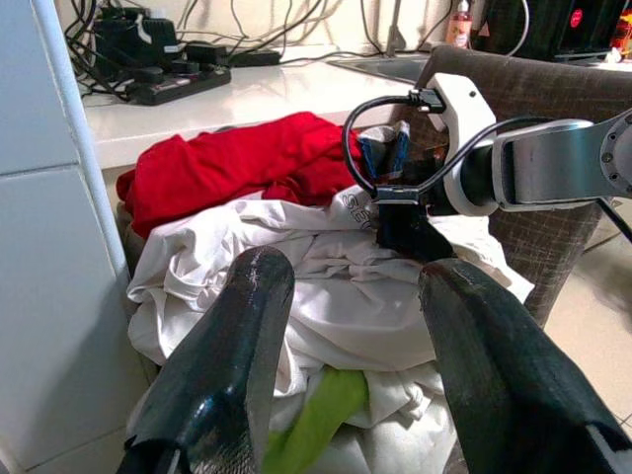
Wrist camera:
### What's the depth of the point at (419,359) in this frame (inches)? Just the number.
11.3

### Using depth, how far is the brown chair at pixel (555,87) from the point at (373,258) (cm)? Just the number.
38.2

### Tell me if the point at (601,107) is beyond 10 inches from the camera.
yes

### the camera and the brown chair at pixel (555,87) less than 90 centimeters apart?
yes

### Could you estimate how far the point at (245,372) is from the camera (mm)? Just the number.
61

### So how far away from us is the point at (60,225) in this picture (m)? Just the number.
0.269

